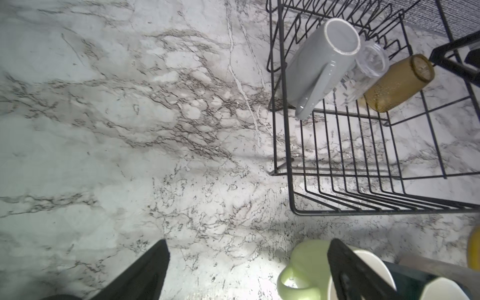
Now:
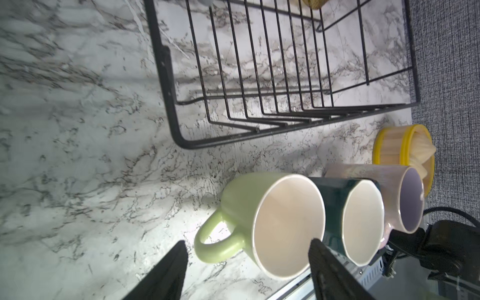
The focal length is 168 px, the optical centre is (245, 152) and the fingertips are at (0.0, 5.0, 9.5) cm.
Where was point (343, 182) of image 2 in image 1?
[420, 275]
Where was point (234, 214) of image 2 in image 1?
[306, 273]
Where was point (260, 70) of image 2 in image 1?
[331, 154]
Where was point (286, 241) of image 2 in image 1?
out of view
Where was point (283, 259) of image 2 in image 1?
out of view
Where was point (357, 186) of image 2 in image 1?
[435, 281]
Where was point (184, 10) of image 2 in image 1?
[281, 116]
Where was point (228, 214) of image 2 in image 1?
[300, 271]
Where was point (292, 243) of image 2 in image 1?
out of view
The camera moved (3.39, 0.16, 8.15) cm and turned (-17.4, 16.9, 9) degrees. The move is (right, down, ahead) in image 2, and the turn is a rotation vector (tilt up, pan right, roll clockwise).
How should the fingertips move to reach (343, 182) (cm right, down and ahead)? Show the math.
In image 1: (420, 275)
Lens distortion: small, but non-square pixels can throw off triangulation
Depth ≈ 19.0 cm
Right of the camera ≈ 11.0 cm
Down from the camera ≈ 3.1 cm
From the fingertips = (right, down, depth) - fingertips = (11.0, 3.1, 19.0) - (0.0, 5.0, 9.5) = (11.0, -1.9, 9.5) cm
Between the fingers? no
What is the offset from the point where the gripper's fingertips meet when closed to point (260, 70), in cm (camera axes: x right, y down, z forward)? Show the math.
In image 1: (331, 154)
Lens distortion: small, but non-square pixels can throw off triangulation
Depth ≈ 24.5 cm
Right of the camera ≈ 2.2 cm
Down from the camera ≈ -11.3 cm
From the fingertips = (right, down, depth) - fingertips = (2.2, -11.3, 24.5) - (0.0, 5.0, 9.5) = (2.2, -16.3, 15.0) cm
Between the fingers? no
